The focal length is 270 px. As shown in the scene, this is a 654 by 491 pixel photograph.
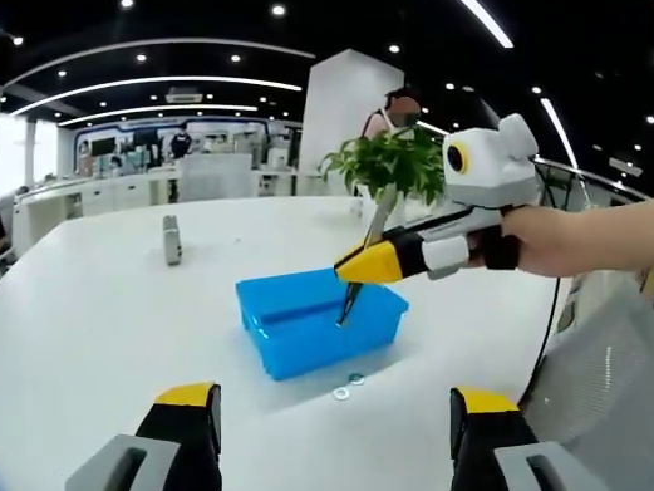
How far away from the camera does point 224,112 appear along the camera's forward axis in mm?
4340

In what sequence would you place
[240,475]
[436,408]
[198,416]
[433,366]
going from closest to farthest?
1. [198,416]
2. [240,475]
3. [436,408]
4. [433,366]

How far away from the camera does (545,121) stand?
8.772 feet

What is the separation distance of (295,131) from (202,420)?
5218 mm

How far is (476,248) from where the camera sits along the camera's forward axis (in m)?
0.188

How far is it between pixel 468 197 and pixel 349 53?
3.245 meters

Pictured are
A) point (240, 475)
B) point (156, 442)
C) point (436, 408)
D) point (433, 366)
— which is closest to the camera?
point (156, 442)

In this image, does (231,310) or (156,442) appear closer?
(156,442)

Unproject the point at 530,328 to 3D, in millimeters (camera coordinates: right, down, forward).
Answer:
(336, 133, 327)

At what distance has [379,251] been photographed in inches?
7.42

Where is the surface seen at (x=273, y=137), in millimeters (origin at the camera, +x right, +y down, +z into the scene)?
(-1046, -2083, 4731)

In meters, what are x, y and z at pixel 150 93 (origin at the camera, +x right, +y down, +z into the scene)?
(-3.385, -2.940, 3.584)

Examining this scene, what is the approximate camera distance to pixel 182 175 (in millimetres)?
1446

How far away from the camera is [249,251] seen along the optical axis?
536 mm

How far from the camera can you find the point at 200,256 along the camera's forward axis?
1.584 ft

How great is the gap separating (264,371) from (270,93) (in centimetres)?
521.4

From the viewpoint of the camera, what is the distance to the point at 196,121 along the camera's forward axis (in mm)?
4215

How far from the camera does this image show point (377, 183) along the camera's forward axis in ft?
2.443

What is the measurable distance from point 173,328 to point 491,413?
325mm

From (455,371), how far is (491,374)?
49 millimetres

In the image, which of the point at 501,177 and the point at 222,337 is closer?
the point at 501,177

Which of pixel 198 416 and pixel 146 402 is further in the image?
pixel 146 402

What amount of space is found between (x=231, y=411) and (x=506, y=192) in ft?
0.927
